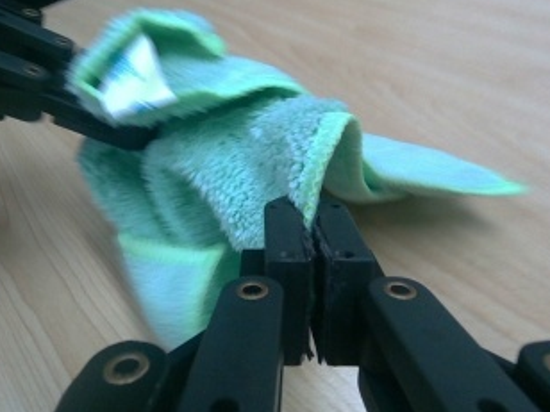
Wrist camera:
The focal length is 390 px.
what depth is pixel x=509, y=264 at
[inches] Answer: 6.7
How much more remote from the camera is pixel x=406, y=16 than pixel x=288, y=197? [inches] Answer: 8.6
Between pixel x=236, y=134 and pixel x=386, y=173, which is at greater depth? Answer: pixel x=386, y=173
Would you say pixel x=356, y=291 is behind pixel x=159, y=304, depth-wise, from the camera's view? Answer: No.
